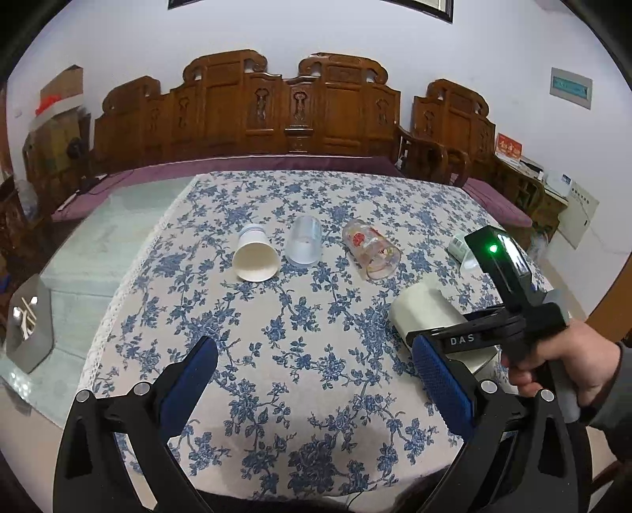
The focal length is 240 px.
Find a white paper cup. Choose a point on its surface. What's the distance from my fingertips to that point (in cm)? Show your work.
Where the fingertips would meet: pixel (314, 331), depth ~ 13.1 cm
White paper cup: pixel (255, 259), depth ~ 35.3 cm
Ahead = object depth - fingertip depth = 35.3 - 13.1 = 22.2 cm
Right of the fingertips ~ -8.8 cm
Down from the fingertips ~ -4.8 cm
Total distance = sqrt(ahead**2 + right**2 + down**2) = sqrt(22.2**2 + (-8.8)**2 + (-4.8)**2) = 24.4 cm
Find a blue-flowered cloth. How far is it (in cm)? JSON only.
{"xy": [315, 401], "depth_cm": 24.0}
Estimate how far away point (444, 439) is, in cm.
19.9
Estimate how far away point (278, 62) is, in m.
1.014
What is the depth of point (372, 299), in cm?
36.1
